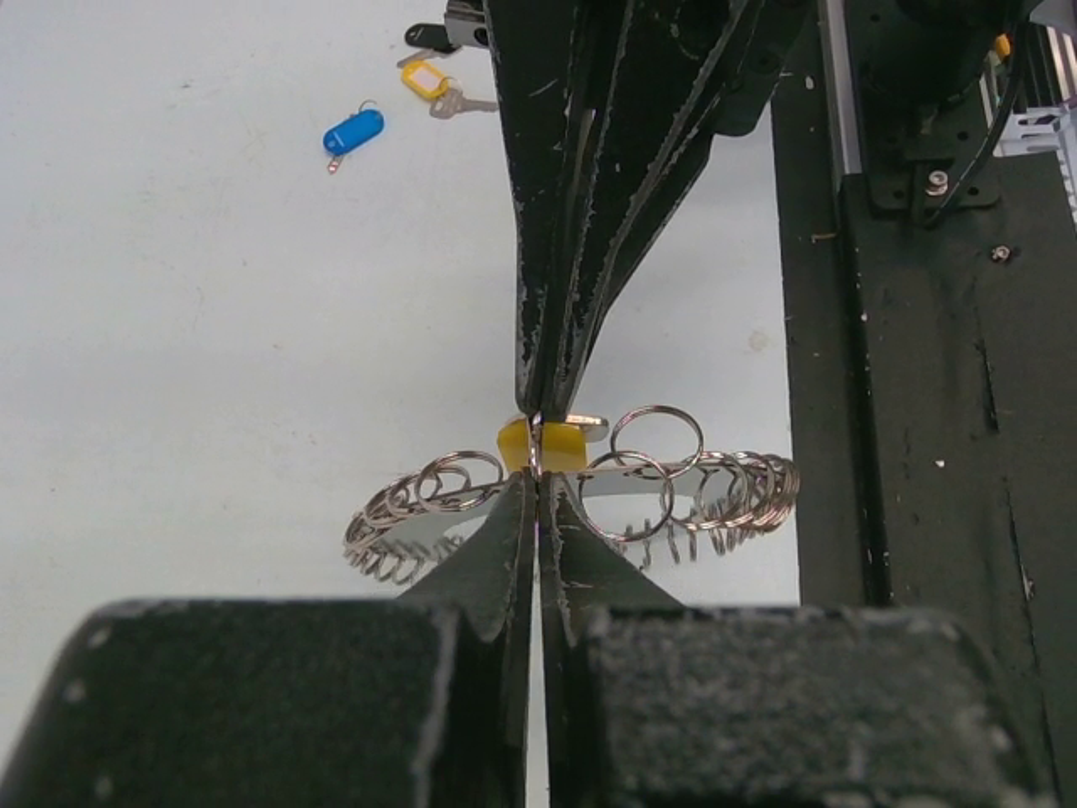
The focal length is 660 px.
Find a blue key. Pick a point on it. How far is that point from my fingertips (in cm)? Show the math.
Where the fingertips would meet: at (536, 487), depth ≈ 14.9 cm
Blue key: at (354, 132), depth ≈ 48.4 cm
Ahead = object depth - fingertip depth = 48.4 - 14.9 = 33.5 cm
Right of the fingertips ≈ -13.9 cm
Down from the fingertips ≈ -22.3 cm
Distance = sqrt(ahead^2 + right^2 + down^2) = sqrt(33.5^2 + (-13.9)^2 + (-22.3)^2) = 42.6 cm
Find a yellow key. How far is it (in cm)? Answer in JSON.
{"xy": [424, 79], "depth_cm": 49.6}
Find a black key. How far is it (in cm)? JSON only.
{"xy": [431, 34], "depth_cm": 51.0}
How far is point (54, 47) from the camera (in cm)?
59.0
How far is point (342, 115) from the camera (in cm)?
50.2
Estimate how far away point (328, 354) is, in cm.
43.2
